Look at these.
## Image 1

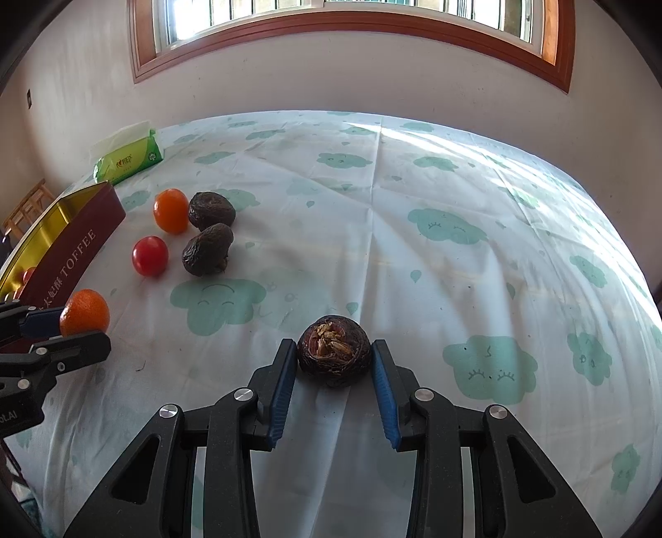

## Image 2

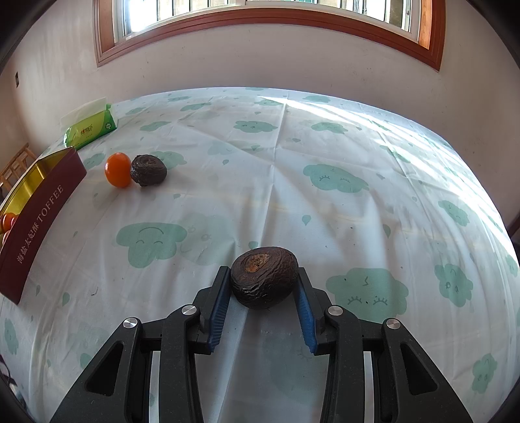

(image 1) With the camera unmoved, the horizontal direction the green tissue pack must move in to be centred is right.
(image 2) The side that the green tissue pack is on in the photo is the left.
